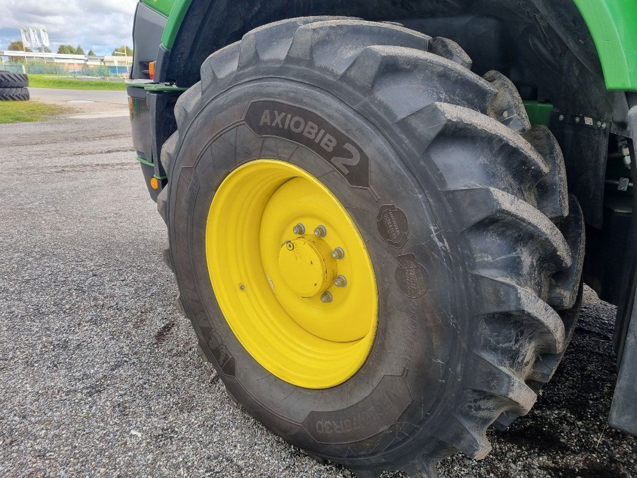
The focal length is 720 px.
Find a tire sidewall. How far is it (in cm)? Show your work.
Pixel: (403, 308)
Edges: (230, 88), (408, 438)
Span in the image = sqrt((408 - 230)^2 + (438 - 88)^2) = 393 px
True span: about 128.9 cm
Depth = focal length * true span / span in the image = 720 * 128.9 / 393 = 236.2 cm
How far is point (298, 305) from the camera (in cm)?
289.7
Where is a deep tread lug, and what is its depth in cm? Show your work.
Pixel: (414, 79)
Edges: (348, 68), (493, 94)
Span in the image = sqrt((493 - 348)^2 + (94 - 68)^2) = 147 px
True span: about 44.7 cm
Depth = focal length * true span / span in the image = 720 * 44.7 / 147 = 218.9 cm
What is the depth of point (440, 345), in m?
2.208
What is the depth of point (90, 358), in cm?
336.4
